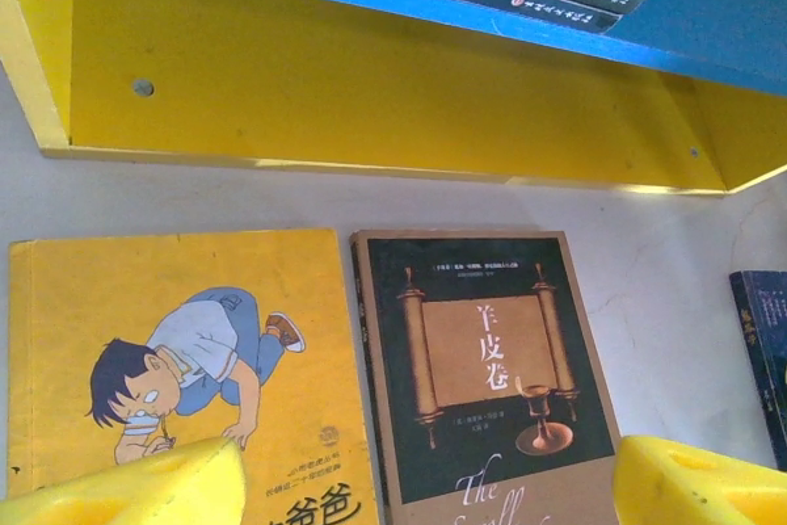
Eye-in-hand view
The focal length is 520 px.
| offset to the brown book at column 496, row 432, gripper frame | 4 centimeters right, 13 centimeters down, 15 centimeters forward |
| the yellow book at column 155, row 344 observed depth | 23 centimeters |
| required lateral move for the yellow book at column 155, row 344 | left |
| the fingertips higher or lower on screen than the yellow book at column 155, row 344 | lower |
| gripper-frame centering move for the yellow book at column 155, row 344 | 12 centimeters left, 6 centimeters down |
